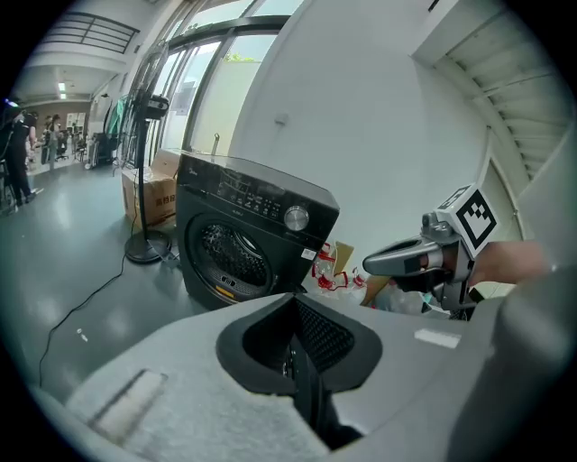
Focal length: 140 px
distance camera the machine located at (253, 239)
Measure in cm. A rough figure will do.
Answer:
Its depth is about 42 centimeters.
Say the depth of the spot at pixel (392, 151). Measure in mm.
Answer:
About 792 millimeters.
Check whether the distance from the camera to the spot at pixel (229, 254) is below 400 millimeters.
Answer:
no
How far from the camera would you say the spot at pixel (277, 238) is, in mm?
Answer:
The spot at pixel (277, 238) sits about 394 millimeters away.
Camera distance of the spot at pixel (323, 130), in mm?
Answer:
Roughly 854 millimeters.
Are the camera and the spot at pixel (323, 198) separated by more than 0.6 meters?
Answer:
no
